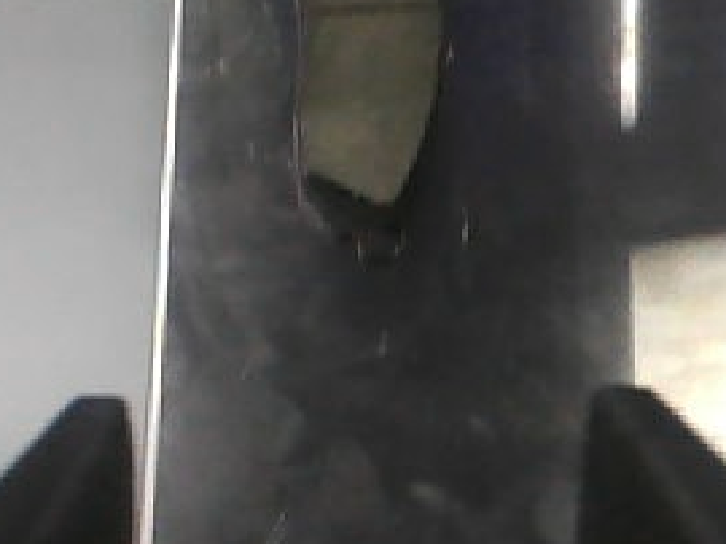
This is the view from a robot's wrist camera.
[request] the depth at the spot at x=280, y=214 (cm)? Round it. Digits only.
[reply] 30
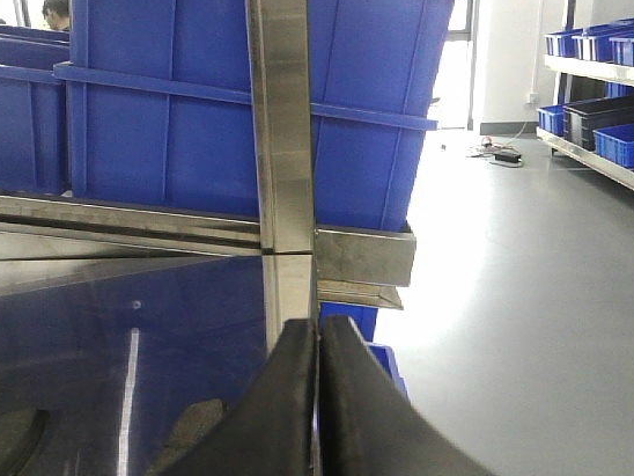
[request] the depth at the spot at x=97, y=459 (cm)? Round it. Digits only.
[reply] 36
